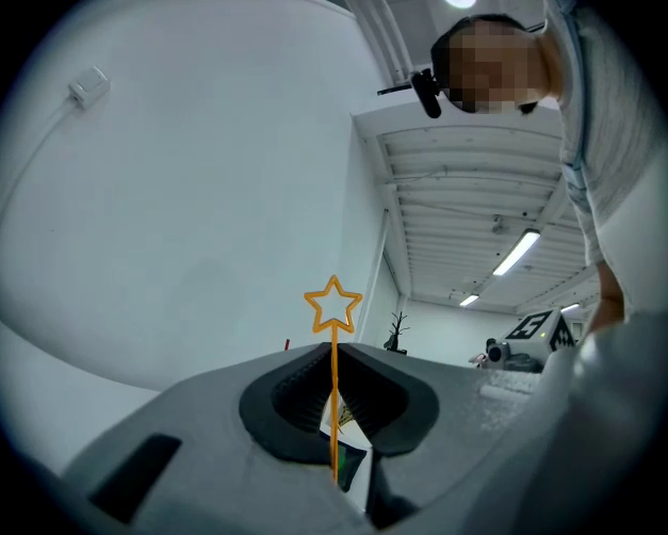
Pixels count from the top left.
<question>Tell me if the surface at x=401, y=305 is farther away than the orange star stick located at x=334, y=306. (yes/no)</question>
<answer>Yes</answer>
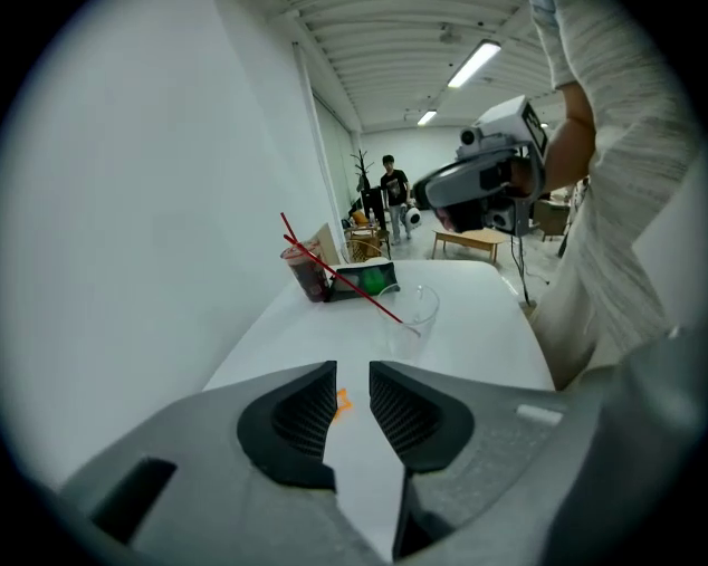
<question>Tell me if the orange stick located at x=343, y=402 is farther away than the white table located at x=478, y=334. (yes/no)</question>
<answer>No</answer>
